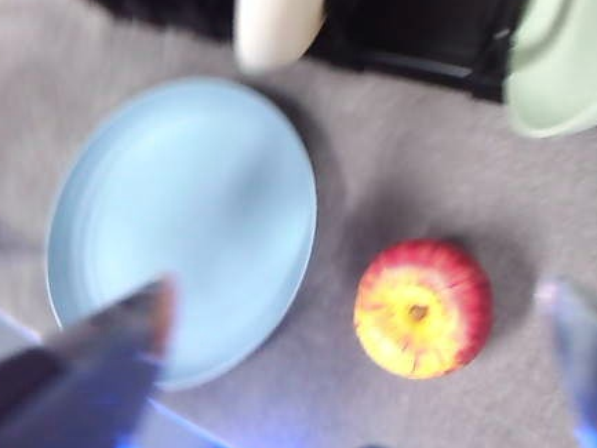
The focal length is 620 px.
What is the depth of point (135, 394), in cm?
8.2
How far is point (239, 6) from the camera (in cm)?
27.6
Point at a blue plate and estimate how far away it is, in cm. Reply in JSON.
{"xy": [192, 186], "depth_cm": 42.7}
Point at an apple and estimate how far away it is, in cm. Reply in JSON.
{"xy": [425, 309], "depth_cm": 30.3}
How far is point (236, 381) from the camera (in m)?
0.385
